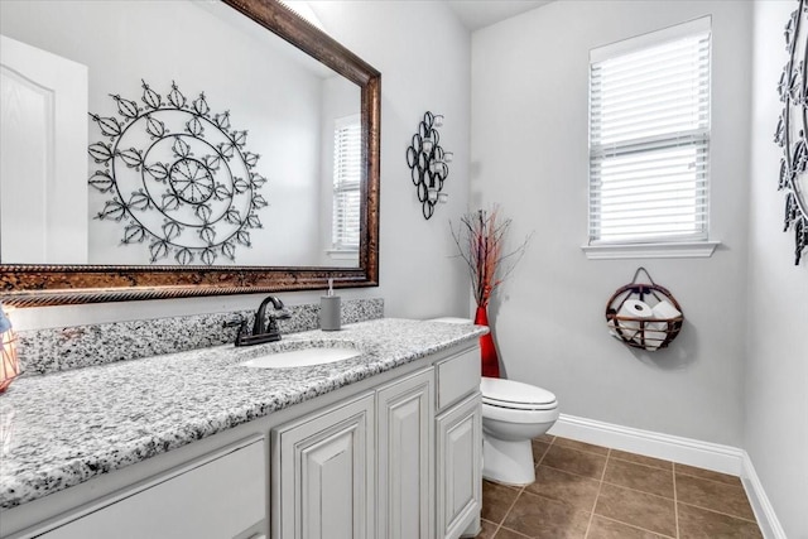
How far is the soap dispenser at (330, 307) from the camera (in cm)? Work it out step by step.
Edges: (330, 277), (330, 331)
True span ≈ 20.9 cm
Span in the image = 331 - 277 = 54 px
Focal length ≈ 400 px
Depth = focal length × true span / span in the image = 400 × 20.9 / 54 = 154.8 cm
